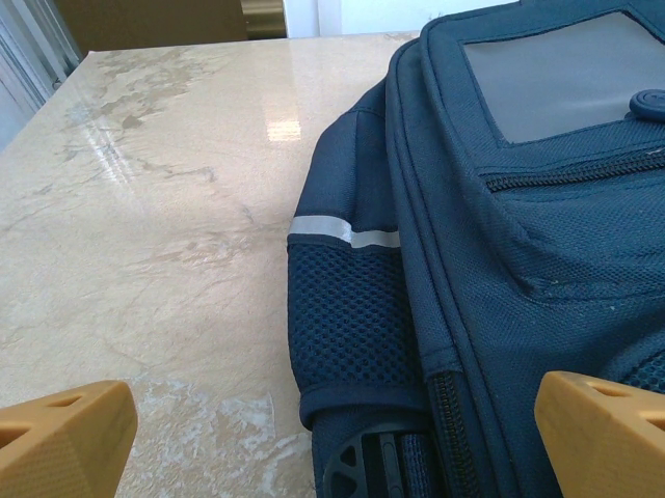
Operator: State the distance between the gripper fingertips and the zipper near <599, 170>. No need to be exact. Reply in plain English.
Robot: The zipper near <599, 170> lies roughly 4in from the fingertips.
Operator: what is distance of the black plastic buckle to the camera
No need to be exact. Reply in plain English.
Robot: The distance between the lens and the black plastic buckle is 5in.
